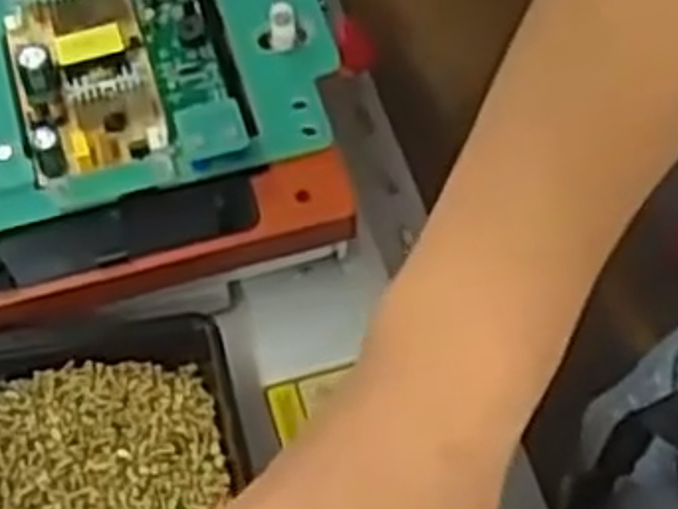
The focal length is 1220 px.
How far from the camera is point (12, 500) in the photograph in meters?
0.485

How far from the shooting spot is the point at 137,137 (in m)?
0.523

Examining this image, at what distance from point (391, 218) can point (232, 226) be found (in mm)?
132

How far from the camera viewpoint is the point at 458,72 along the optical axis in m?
0.972

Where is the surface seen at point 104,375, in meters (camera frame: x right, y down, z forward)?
(-0.098, 0.050, 0.502)

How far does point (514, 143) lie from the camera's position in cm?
40.1

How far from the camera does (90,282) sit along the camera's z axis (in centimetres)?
49.9

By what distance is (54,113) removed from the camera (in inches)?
20.49

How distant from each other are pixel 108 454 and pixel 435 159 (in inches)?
23.39

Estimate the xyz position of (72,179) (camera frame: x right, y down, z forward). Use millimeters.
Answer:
(-113, -32, 513)

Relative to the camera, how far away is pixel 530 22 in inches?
16.17

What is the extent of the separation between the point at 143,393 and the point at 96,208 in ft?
0.264

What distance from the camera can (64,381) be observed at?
0.499 metres

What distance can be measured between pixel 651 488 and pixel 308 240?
0.258 m

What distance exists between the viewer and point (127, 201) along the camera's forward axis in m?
0.514

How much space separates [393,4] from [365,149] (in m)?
0.287

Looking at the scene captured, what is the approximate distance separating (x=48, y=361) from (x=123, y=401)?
0.035 meters

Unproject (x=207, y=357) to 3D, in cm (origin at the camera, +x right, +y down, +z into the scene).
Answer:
(-5.6, 4.3, 51.1)
